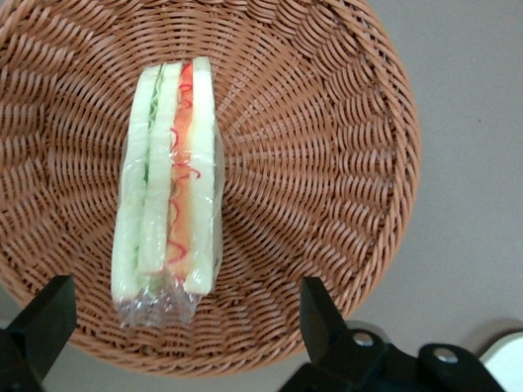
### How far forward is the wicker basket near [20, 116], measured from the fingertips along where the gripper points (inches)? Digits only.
4.5

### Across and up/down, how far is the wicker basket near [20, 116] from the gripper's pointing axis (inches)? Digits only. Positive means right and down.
(-4.9, -2.5)

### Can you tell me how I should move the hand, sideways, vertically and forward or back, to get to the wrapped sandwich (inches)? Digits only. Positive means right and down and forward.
(-0.5, -1.4, 1.3)

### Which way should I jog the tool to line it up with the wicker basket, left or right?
left

